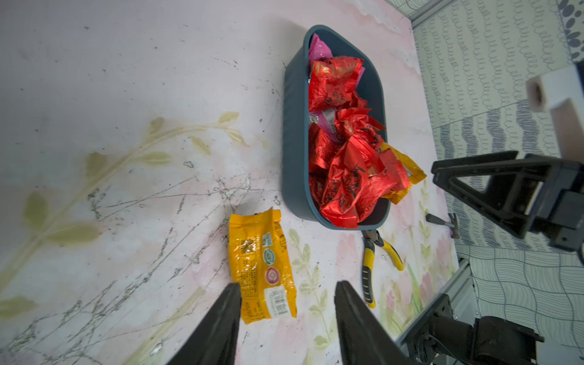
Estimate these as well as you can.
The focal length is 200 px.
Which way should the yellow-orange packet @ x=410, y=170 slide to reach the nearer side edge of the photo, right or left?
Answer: Right
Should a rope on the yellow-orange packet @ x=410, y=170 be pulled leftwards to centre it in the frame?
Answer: Yes
